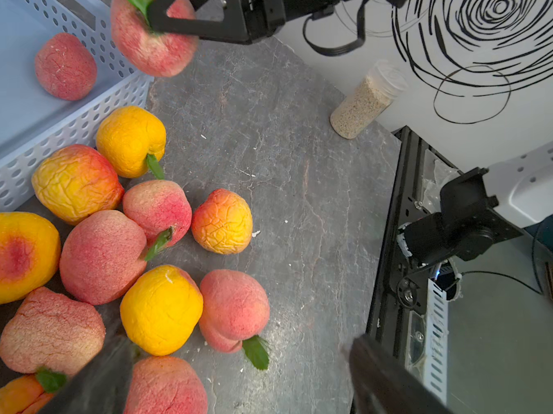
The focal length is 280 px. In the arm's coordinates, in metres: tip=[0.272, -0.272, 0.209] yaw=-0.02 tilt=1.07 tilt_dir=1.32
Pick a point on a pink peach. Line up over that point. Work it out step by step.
Pink peach: at (166, 396)
Going straight down, the gripper lands at: (166, 361)
Gap right in the image ≈ -0.001 m
Gap up in the image ≈ -0.021 m
Image right, in the arm's axes = (cos(yaw), sin(yaw)) = (cos(-0.02), sin(-0.02)) = (1.000, -0.020)
Image up, in the arm's axes = (-sin(yaw), cos(yaw)) = (0.020, 1.000)
Move = gap right × image right + gap up × image up = -0.001 × (1.000, -0.020) + (-0.021) × (0.020, 1.000) = (-0.001, -0.021) m
Target = tip + move = (0.272, -0.272) + (-0.001, -0.021) = (0.271, -0.293) m
Distance to move = √((-0.001)² + (-0.021)²) = 0.021 m
Lined up before the move (within 0.02 m)? 0.021 ≥ 0.02, so no
